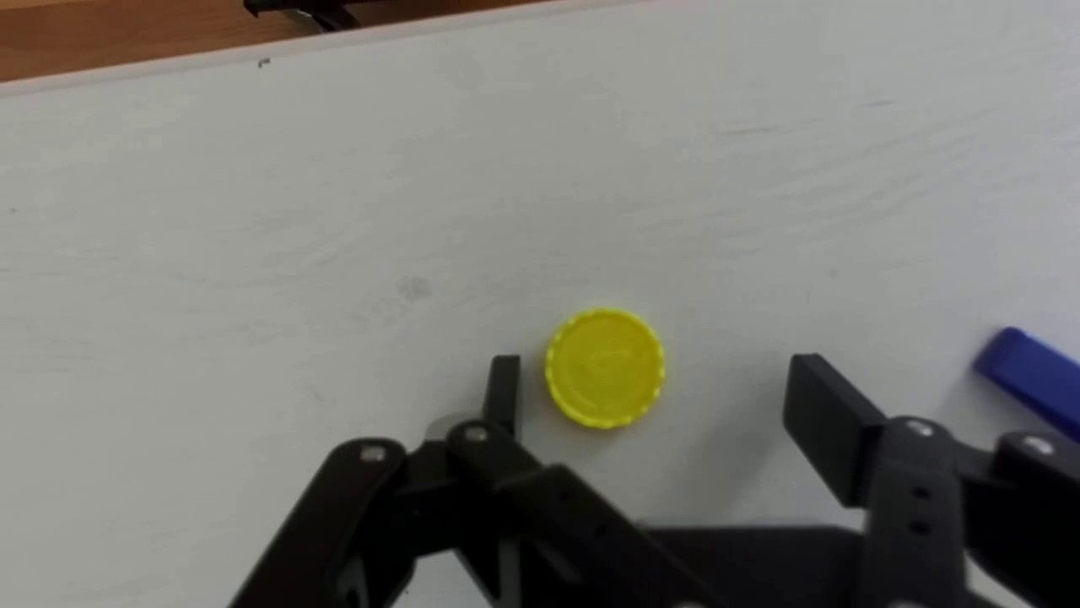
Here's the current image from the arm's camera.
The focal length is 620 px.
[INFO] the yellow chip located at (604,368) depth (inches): 6.5
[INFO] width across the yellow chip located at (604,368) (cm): 3.2
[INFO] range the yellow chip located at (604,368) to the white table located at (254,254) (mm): 97
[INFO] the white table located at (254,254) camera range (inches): 6.4
